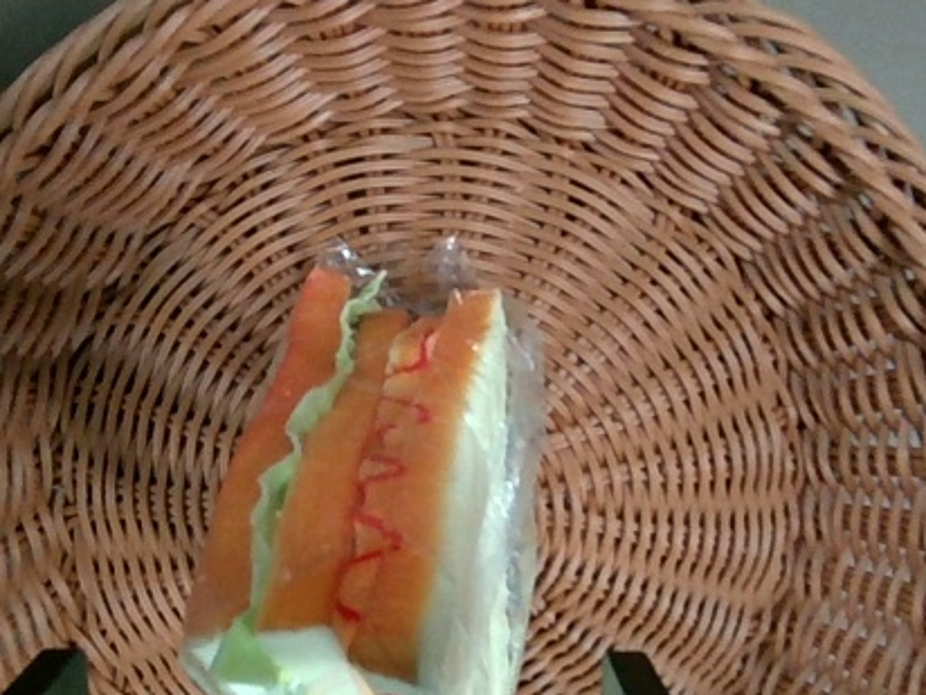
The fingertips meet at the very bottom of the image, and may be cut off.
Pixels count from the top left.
What is the depth value of the basket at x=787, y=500? Use a full sentence. Along the camera's viewing axis, the basket is 25.4 centimetres out.
What direction, left or right, puts the gripper in line with the basket? Use a full sentence. From the hand's current position, the basket is to the right.
In the gripper's own frame, where vertically is the basket compared with the gripper's line of pointing? Use a full sentence. According to the wrist camera, the basket sits relative to the claw's center line at 0.5 centimetres up.
